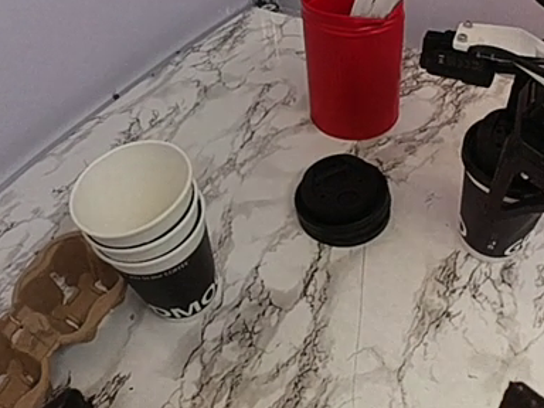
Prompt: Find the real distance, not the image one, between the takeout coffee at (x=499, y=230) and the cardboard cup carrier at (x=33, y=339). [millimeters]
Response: ~389 millimeters

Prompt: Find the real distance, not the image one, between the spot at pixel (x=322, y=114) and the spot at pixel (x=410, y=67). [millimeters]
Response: ~176 millimeters

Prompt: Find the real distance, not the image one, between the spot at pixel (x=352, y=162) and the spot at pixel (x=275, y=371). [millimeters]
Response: ~204 millimeters

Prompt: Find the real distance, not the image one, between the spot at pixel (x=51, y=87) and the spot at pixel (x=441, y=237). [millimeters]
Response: ~516 millimeters

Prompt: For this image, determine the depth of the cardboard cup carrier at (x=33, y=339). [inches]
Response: ~14.0 inches

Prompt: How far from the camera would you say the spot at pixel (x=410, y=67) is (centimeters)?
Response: ~60.8 centimeters

